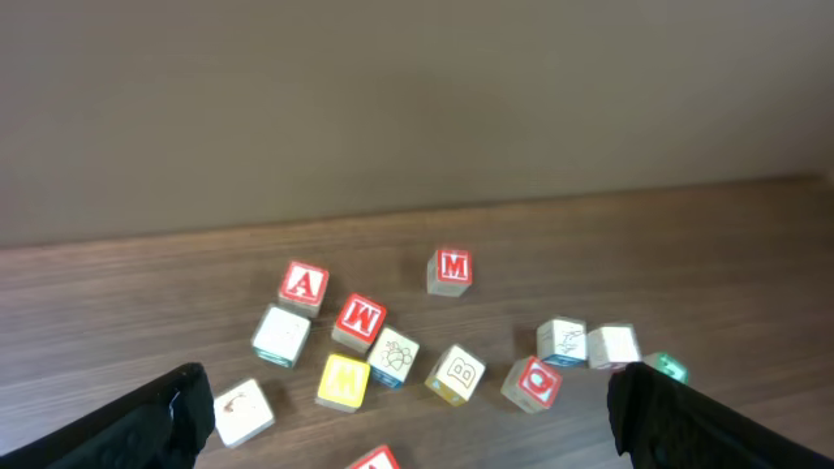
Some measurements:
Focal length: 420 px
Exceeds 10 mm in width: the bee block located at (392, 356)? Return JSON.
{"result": true}

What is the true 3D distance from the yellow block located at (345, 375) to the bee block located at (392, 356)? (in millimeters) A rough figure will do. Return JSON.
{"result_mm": 36}

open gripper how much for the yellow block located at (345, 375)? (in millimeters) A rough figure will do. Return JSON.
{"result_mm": 29}

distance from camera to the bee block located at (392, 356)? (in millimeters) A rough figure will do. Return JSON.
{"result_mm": 305}

